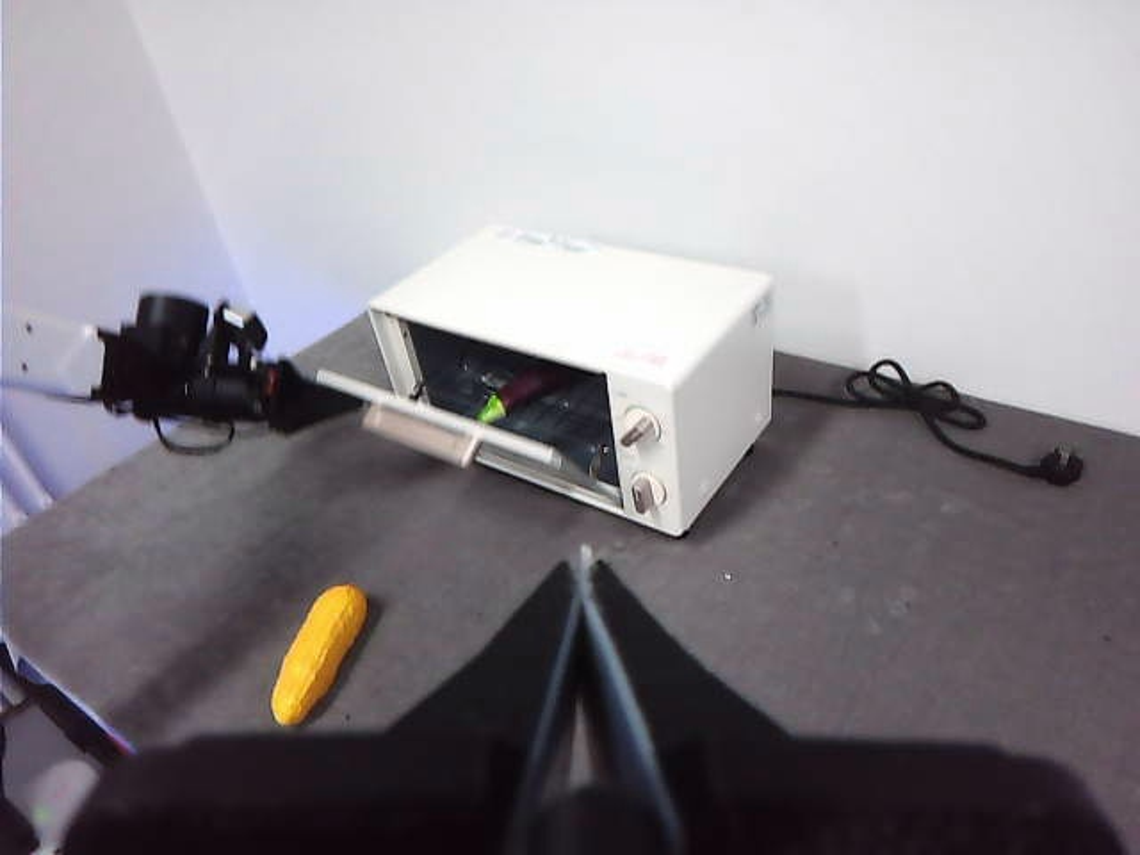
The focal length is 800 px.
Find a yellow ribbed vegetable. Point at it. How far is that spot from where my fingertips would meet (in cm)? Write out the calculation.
Where the fingertips would meet: pixel (583, 580), depth ≈ 13.4 cm
Yellow ribbed vegetable: pixel (333, 622), depth ≈ 70.2 cm
Ahead = object depth − fingertip depth = 70.2 − 13.4 = 56.8 cm
Right of the fingertips ≈ -21.8 cm
Down from the fingertips ≈ 14.6 cm
Straight-line distance = √(ahead² + right² + down²) = √(56.8² + (-21.8)² + 14.6²) = 62.6 cm
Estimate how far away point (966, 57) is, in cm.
71.9
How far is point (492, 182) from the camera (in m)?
1.11
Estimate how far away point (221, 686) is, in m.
0.70
